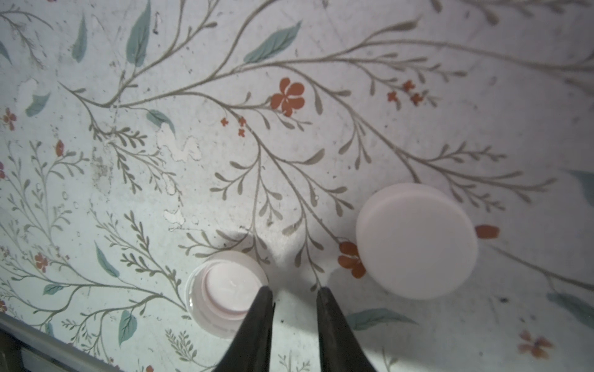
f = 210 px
Operator: Is moving up or moving down in the wrist cam view what aims the gripper at the white cap at pixel column 417, row 244?
Robot: up
Operator: Which way is the white cap at pixel column 417, row 244 from the gripper, left or right?
Robot: right
Operator: How much distance separates the camera from the white cap at pixel column 417, row 244?
Robot: 7.6 cm
